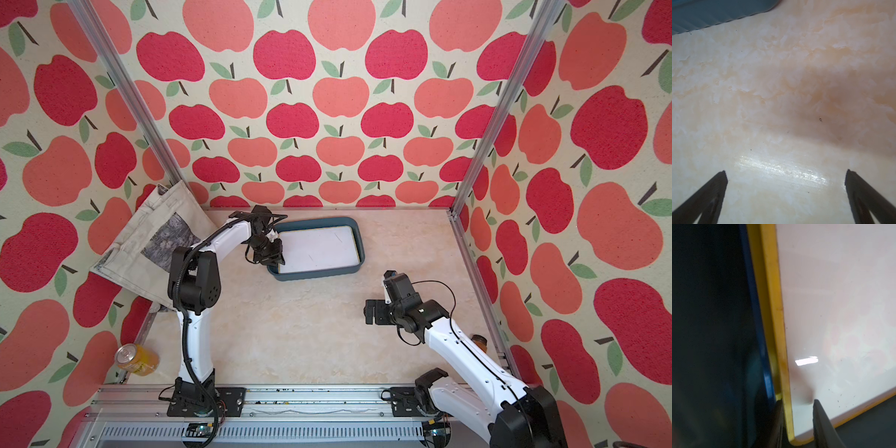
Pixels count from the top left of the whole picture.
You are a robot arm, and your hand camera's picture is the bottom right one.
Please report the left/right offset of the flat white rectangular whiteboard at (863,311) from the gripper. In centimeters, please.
4.0 cm right
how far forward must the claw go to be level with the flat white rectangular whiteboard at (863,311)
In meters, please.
~0.013 m
